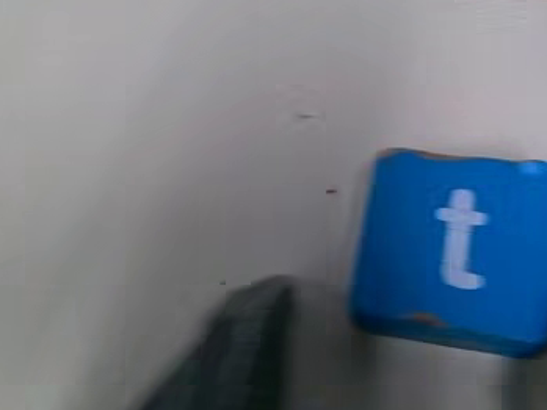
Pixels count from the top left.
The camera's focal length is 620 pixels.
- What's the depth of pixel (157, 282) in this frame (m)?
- approximately 0.112 m
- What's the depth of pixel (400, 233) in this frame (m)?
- approximately 0.098 m
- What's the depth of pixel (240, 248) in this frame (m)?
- approximately 0.113 m
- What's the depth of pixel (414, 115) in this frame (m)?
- approximately 0.123 m
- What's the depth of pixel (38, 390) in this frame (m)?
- approximately 0.104 m
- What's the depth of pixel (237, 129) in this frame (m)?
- approximately 0.127 m
